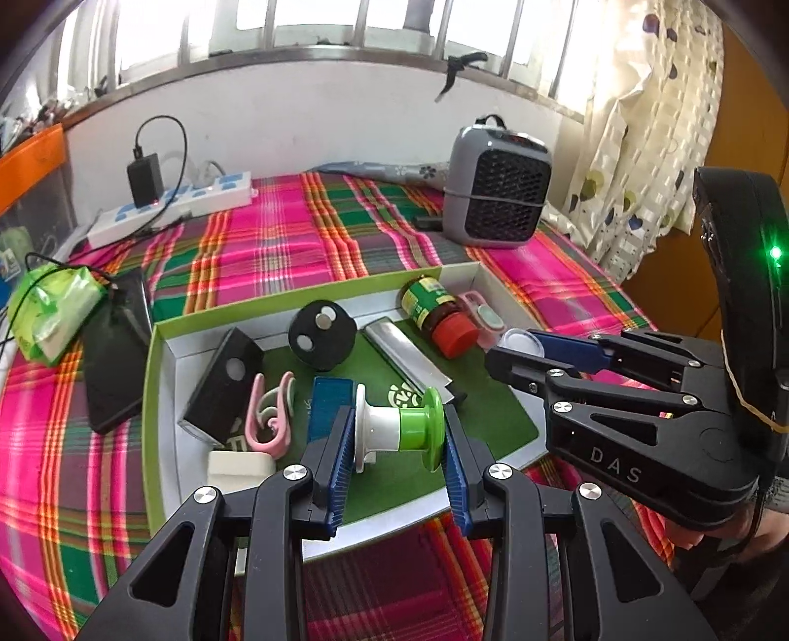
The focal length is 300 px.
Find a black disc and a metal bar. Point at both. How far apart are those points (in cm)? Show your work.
Black disc: at (322, 333), depth ≈ 17.8 cm
Metal bar: at (405, 353), depth ≈ 18.6 cm
Gap in the image plane ≈ 5.1 cm
Depth gap = 18.6 − 17.8 = 0.8 cm
Distance = √(gap in the image plane² + depth gap²) = √(5.1² + 0.8²) = 5.2 cm
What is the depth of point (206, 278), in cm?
22.2
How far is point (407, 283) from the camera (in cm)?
20.8
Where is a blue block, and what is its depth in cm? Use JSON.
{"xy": [328, 400], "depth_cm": 15.1}
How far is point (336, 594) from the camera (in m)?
0.10
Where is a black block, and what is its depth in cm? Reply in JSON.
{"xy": [225, 382], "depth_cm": 14.1}
